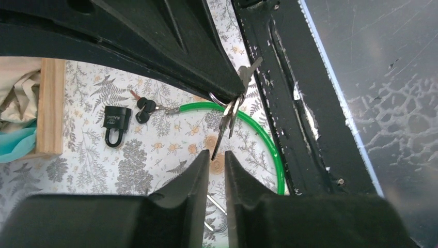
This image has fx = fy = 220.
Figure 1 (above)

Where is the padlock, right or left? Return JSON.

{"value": "left"}

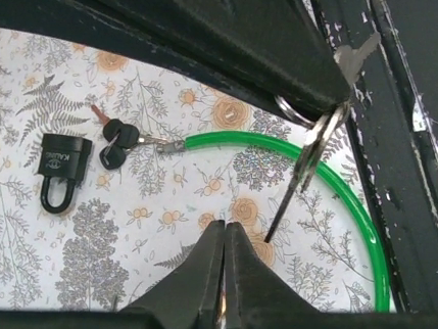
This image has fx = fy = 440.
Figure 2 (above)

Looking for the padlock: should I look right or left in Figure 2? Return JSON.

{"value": "left"}

